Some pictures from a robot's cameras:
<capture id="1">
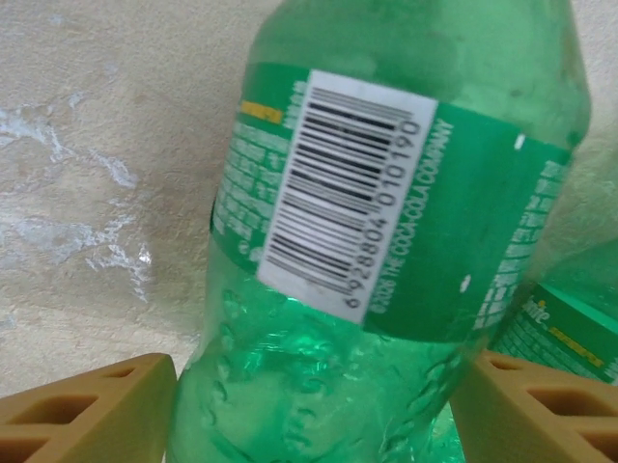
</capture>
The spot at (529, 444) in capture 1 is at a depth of 61 millimeters.
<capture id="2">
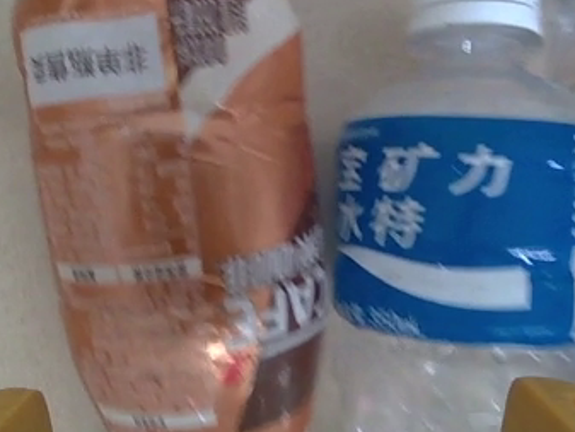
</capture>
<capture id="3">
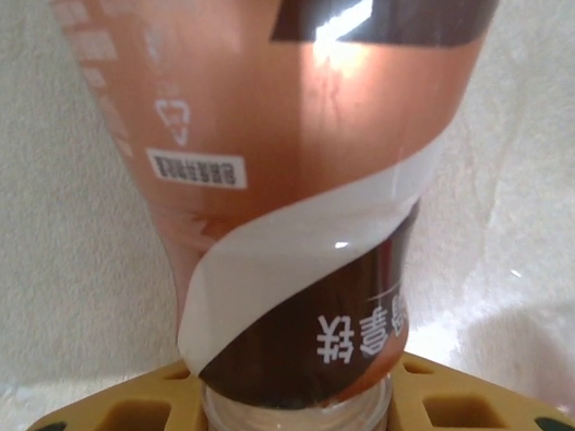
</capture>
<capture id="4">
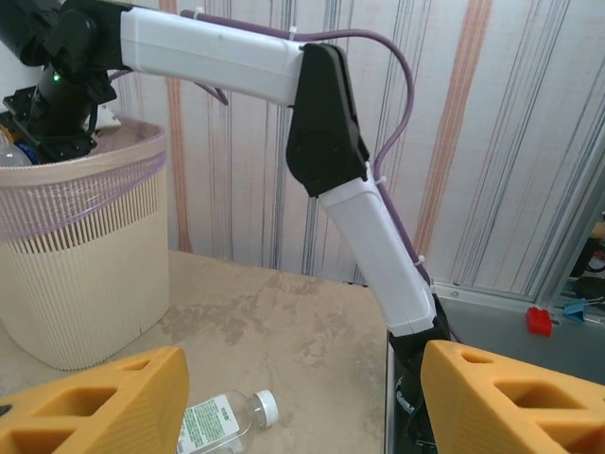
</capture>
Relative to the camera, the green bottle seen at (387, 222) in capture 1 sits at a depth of 59 millimeters.
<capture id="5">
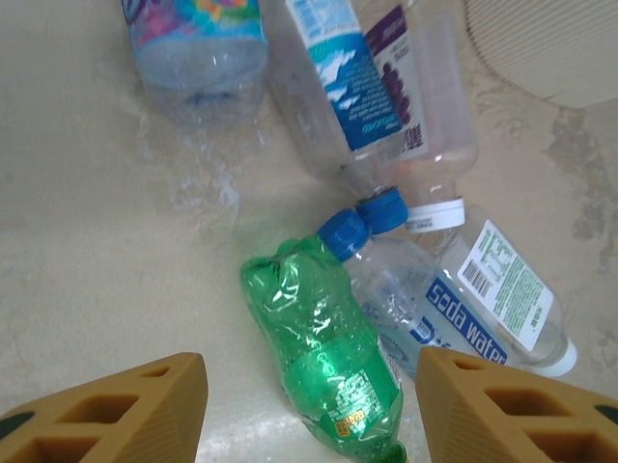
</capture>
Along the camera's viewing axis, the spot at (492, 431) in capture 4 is 61 millimeters out.
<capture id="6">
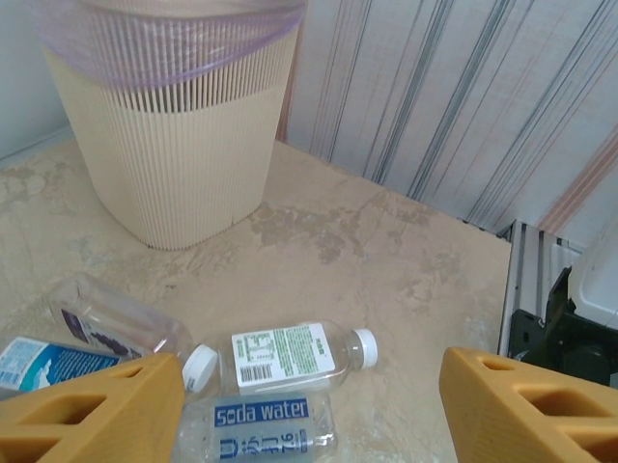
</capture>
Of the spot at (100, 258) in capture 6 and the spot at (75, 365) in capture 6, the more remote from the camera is the spot at (100, 258) in capture 6.
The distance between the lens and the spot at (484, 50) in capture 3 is 90 millimeters.
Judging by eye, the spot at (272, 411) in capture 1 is 67 millimeters from the camera.
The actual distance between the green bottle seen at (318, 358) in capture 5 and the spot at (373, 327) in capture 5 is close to 40 millimeters.
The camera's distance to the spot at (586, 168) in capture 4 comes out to 615 millimeters.
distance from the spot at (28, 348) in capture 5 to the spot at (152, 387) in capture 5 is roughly 155 millimeters
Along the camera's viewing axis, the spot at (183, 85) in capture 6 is 326 millimeters out.
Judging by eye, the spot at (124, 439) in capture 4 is 63 millimeters from the camera.
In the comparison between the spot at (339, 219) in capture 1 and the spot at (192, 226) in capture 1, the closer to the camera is the spot at (339, 219) in capture 1.
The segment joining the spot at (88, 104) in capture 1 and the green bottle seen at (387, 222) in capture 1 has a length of 86 millimeters.
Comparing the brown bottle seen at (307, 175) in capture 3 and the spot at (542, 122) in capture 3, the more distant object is the spot at (542, 122) in capture 3.
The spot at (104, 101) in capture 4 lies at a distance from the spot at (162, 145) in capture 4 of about 114 millimeters.
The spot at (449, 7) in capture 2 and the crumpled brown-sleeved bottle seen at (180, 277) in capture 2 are 85 millimeters apart.
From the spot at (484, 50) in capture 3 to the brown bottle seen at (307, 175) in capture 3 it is 67 millimeters.
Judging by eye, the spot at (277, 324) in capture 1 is 66 millimeters from the camera.
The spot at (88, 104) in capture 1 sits 98 millimeters from the camera.
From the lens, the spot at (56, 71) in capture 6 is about 368 millimeters away.
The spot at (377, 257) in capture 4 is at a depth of 391 millimeters.
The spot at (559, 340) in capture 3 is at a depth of 108 millimeters.
